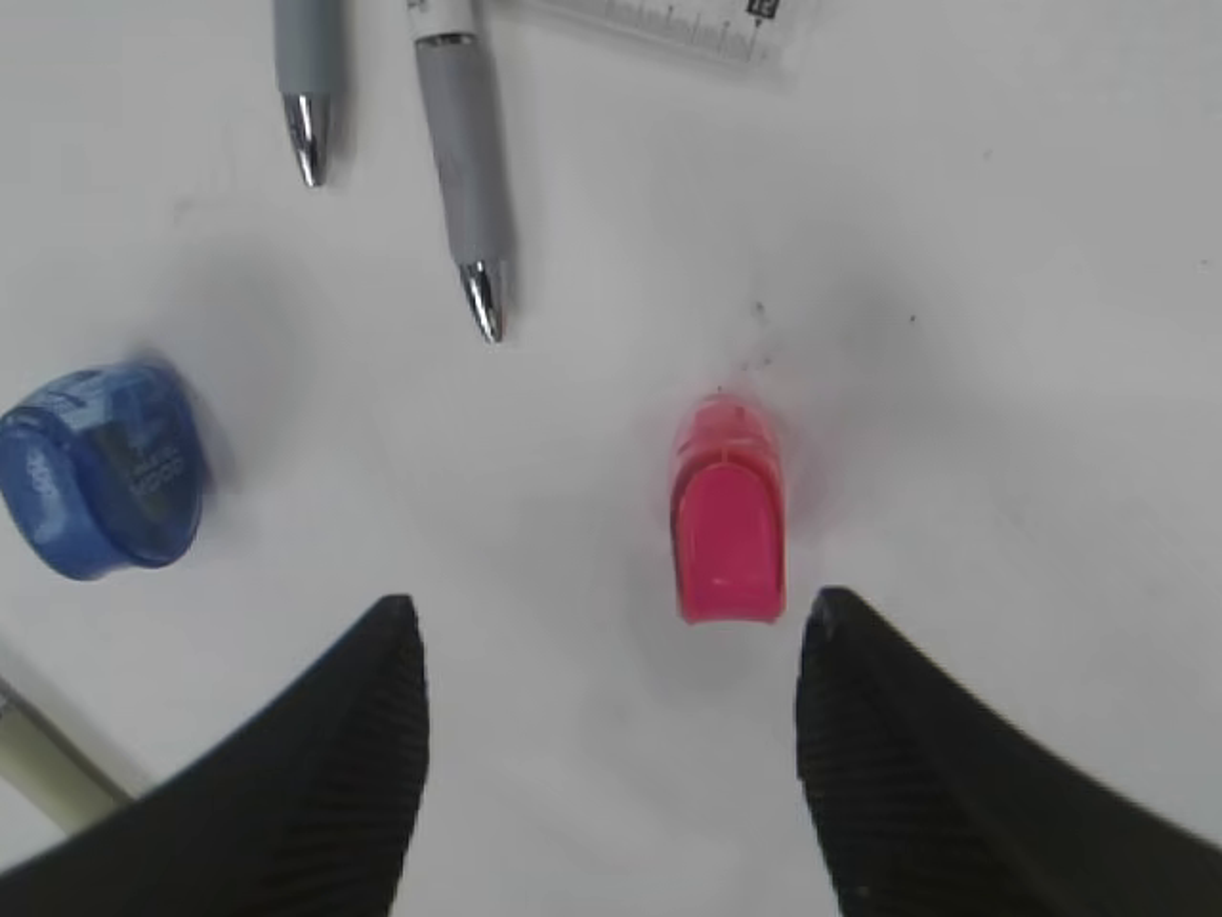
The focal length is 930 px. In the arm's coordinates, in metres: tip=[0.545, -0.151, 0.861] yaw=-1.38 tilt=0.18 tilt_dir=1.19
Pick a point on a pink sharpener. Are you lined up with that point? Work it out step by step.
Pink sharpener: at (728, 526)
Where the gripper would land: (651, 432)
Offset right in the picture ~ 0.016 m
Offset up in the picture ~ -0.003 m
Picture right, in the arm's axes = (cos(yaw), sin(yaw)) = (cos(-1.38), sin(-1.38)) = (0.190, -0.982)
Picture up, in the arm's axes = (-sin(yaw), cos(yaw)) = (0.982, 0.190)
Move = offset right * picture right + offset up * picture up = 0.016 * (0.190, -0.982) + (-0.003) * (0.982, 0.190) = (0.000, -0.016) m
New position = tip + move = (0.545, -0.151) + (0.000, -0.016) = (0.545, -0.167) m
Length of the move = sqrt(0.000**2 + (-0.016)**2) = 0.016 m
Lined up (within 0.02 m)? 0.016 < 0.02, so yes
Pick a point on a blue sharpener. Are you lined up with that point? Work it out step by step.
Blue sharpener: at (107, 470)
Where the gripper would land: (651, 432)
Offset right in the picture ~ -0.097 m
Offset up in the picture ~ -0.001 m
Picture right, in the arm's axes = (cos(yaw), sin(yaw)) = (cos(-1.38), sin(-1.38)) = (0.190, -0.982)
Picture up, in the arm's axes = (-sin(yaw), cos(yaw)) = (0.982, 0.190)
Move = offset right * picture right + offset up * picture up = -0.097 * (0.190, -0.982) + (-0.001) * (0.982, 0.190) = (-0.019, 0.095) m
New position = tip + move = (0.545, -0.151) + (-0.019, 0.095) = (0.526, -0.056) m
Length of the move = sqrt((-0.019)**2 + 0.095**2) = 0.097 m
Lined up (within 0.02 m)? 0.097 >= 0.02, so no
